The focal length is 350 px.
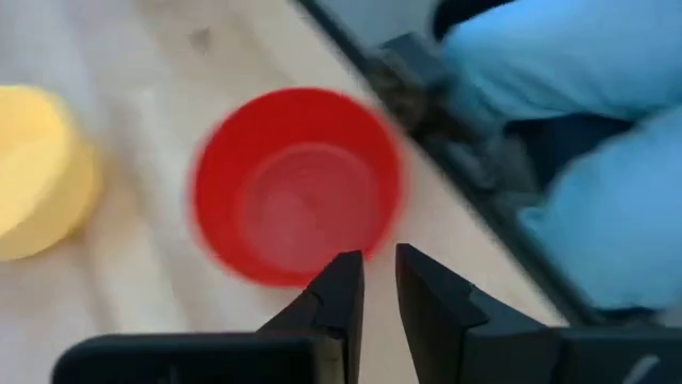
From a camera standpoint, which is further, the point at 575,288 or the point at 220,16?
the point at 220,16

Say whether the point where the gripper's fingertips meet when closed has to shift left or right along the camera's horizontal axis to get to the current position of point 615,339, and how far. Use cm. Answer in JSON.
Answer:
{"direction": "right", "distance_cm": 1.8}

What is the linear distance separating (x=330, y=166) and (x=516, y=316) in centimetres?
18.5

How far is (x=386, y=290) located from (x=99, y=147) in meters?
0.238

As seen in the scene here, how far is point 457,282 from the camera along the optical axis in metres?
0.077

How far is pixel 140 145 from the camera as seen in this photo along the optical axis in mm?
258

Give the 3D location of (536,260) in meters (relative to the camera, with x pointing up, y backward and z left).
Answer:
(-0.039, -0.205, -0.115)

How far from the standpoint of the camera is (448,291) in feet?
0.237

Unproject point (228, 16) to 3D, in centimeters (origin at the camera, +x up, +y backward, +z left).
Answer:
(16.1, -30.8, 10.3)

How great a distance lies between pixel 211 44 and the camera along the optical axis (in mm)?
295

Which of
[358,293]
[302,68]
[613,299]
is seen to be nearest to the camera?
[358,293]

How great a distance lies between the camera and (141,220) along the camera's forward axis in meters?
0.234

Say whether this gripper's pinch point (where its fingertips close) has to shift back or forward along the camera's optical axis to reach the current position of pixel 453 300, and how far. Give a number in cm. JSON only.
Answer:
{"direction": "back", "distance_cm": 4.1}

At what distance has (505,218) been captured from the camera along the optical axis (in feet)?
0.713

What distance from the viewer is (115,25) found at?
0.314m

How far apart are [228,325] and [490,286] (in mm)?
156

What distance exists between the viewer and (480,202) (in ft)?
0.731

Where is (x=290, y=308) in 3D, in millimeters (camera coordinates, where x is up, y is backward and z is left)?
(-22, -67, 10)

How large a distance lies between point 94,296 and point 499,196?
0.266 m

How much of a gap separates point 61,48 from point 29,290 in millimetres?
218

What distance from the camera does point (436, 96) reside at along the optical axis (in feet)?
0.673

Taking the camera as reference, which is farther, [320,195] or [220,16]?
[220,16]

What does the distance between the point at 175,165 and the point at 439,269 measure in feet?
0.732

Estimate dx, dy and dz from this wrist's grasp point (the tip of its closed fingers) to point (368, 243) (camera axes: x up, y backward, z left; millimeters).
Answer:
(-10, -98, -5)

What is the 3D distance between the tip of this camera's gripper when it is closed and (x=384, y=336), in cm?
10.5

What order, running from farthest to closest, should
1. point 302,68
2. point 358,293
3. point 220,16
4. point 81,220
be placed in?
1. point 220,16
2. point 302,68
3. point 81,220
4. point 358,293

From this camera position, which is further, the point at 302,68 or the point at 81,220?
the point at 302,68
